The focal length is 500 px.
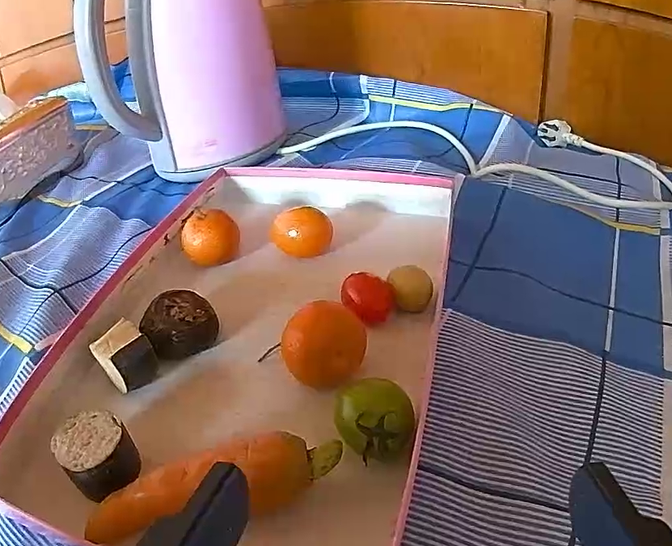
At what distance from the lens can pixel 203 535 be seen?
83 millimetres

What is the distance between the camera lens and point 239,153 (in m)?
0.453

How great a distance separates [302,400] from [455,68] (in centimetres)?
43.2

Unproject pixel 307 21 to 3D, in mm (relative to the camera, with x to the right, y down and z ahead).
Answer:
(-44, -313, 564)

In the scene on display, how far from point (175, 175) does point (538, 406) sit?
0.385 meters

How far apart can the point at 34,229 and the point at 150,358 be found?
316 mm

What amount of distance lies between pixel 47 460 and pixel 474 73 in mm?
524

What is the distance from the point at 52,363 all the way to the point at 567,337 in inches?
11.05

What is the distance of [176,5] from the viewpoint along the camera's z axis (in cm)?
36.9

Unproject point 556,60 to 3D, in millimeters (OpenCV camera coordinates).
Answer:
(225, -235, 460)

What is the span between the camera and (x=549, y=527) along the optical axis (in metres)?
0.164

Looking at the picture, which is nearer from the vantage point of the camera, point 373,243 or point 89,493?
point 89,493

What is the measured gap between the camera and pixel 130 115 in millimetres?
400

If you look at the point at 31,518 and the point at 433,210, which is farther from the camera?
the point at 433,210

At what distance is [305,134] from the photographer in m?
0.519

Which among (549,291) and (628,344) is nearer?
(628,344)

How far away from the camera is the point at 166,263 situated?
0.320 metres

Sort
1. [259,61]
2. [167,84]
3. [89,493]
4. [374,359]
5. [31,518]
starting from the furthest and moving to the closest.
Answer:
1. [259,61]
2. [167,84]
3. [374,359]
4. [89,493]
5. [31,518]

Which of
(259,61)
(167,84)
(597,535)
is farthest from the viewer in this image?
(259,61)

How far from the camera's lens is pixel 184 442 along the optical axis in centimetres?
21.3

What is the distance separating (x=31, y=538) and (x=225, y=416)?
116mm

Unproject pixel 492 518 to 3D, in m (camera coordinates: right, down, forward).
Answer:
(0.060, 0.097, 0.173)

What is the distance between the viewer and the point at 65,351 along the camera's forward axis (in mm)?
237
